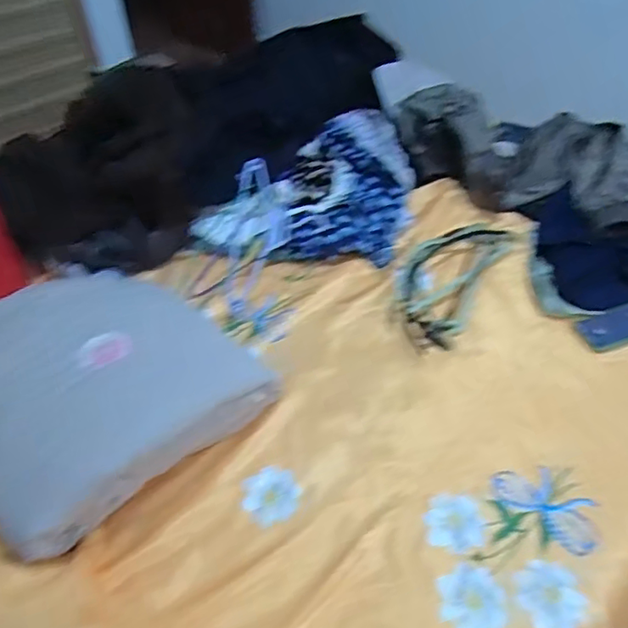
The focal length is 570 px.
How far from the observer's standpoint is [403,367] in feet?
3.270

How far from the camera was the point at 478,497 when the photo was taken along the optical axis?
0.820 m

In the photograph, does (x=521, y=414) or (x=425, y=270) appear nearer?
(x=521, y=414)

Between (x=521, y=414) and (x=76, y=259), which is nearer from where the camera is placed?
(x=521, y=414)

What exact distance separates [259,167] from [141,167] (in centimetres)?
25.9

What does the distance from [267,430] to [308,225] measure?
486 mm

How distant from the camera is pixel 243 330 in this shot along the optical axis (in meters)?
1.078

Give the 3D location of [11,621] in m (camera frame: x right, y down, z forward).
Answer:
(-0.346, 0.352, 0.648)

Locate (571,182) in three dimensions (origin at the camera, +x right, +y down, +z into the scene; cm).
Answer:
(56.6, -29.0, 124.4)

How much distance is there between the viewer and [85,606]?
27.05 inches

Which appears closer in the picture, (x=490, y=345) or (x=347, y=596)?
(x=347, y=596)

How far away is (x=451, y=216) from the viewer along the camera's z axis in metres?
1.296

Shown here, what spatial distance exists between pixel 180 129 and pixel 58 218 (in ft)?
1.173

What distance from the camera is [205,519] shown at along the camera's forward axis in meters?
0.812

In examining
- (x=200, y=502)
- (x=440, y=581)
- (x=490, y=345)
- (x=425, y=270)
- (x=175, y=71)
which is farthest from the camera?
(x=175, y=71)

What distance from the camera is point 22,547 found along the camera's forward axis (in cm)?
71.6

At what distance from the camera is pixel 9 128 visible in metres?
2.221

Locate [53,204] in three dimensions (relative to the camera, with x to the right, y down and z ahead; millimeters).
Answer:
(-614, -260, 1337)

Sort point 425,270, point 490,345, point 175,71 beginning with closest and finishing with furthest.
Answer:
point 490,345
point 425,270
point 175,71

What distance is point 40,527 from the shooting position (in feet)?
2.371

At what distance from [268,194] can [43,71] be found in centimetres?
152.5

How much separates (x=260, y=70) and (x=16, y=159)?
0.623 metres

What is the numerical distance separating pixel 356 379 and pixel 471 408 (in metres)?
0.194
